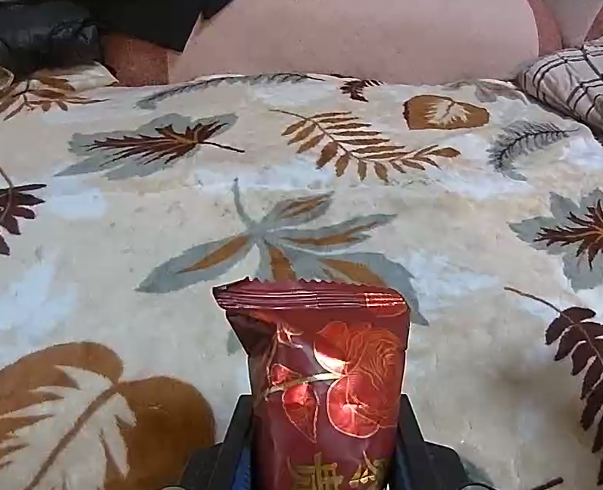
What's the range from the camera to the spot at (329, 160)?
Looks like 37.7 cm.
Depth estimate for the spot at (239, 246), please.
Close to 27.1 cm.
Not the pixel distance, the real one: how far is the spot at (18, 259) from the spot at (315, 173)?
It comes to 22.0 cm.
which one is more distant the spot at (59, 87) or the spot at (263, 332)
The spot at (59, 87) is more distant.
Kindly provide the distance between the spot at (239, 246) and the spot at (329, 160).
The distance is about 14.0 cm.
